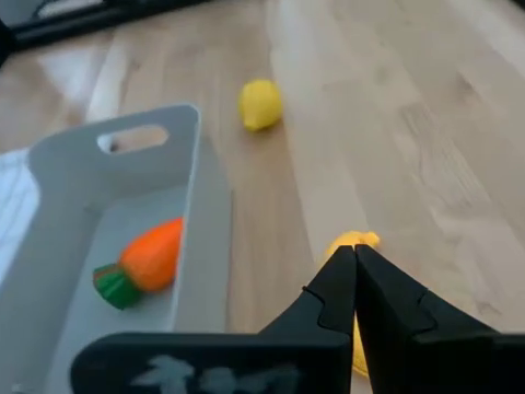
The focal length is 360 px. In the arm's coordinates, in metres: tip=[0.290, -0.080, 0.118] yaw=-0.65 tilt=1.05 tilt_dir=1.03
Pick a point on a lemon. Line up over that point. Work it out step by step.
Lemon: at (258, 99)
Where the gripper would land: (374, 366)
Error right in the image: about -0.083 m
Error up in the image: about 0.225 m
Image right, in the arm's axes = (cos(yaw), sin(yaw)) = (cos(-0.65), sin(-0.65)) = (0.796, -0.605)
Image up, in the arm's axes = (-sin(yaw), cos(yaw)) = (0.605, 0.796)
Move = error right * image right + error up * image up = -0.083 * (0.796, -0.605) + 0.225 * (0.605, 0.796) = (0.070, 0.229) m
New position = tip + move = (0.290, -0.080) + (0.070, 0.229) = (0.360, 0.149) m
Length of the move = sqrt(0.070^2 + 0.229^2) = 0.239 m
Lined up to begin with (within 0.02 m)? 0.239 >= 0.02, so no
